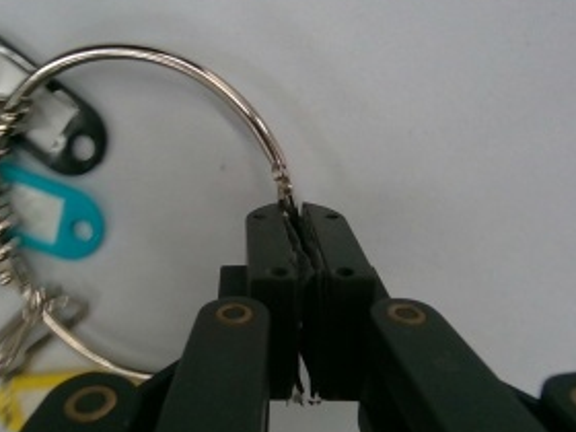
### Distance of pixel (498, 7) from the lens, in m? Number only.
0.108

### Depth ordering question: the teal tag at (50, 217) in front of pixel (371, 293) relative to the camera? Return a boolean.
false

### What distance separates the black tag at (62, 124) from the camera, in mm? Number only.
115

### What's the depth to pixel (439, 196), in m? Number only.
0.120

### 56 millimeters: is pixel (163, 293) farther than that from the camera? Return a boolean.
true

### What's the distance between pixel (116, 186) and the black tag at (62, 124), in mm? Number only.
21

